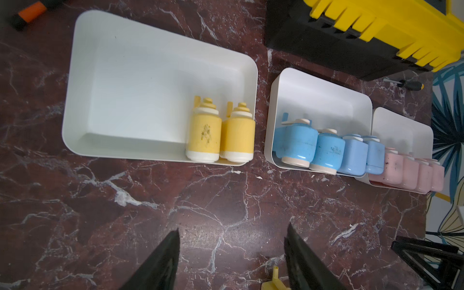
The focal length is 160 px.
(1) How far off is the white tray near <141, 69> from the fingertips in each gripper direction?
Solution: left by 15.2 centimetres, up by 7.0 centimetres and forward by 23.4 centimetres
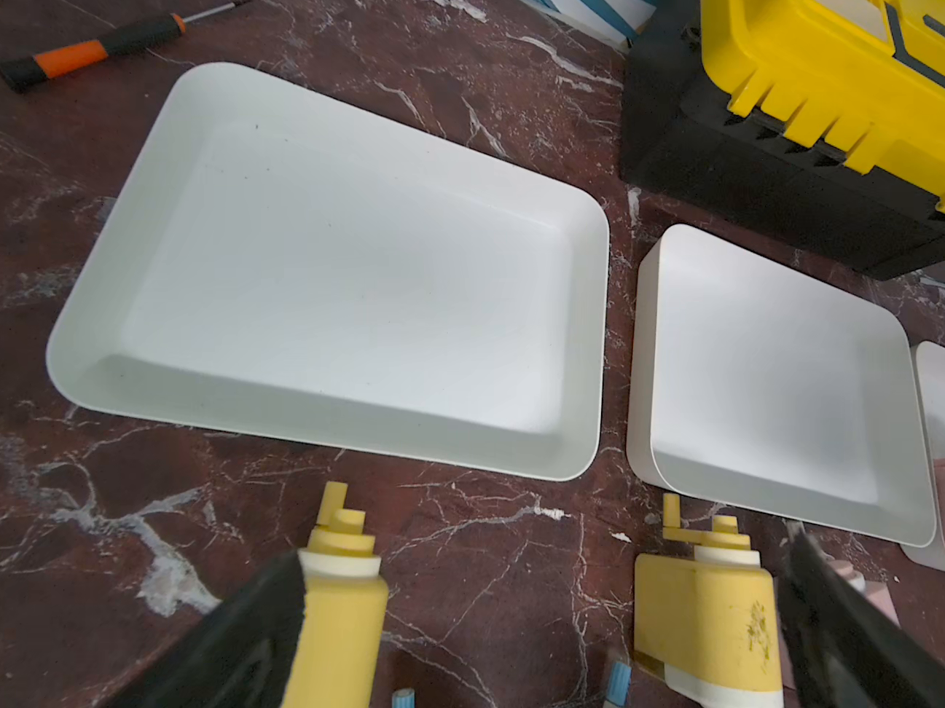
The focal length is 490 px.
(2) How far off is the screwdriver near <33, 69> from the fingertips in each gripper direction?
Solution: left by 27.6 centimetres, up by 7.0 centimetres and forward by 22.7 centimetres
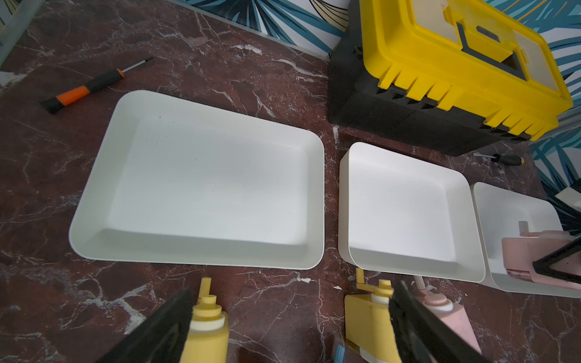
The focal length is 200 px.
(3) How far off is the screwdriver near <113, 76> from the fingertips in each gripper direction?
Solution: left by 24.0 centimetres, up by 8.2 centimetres and forward by 24.5 centimetres
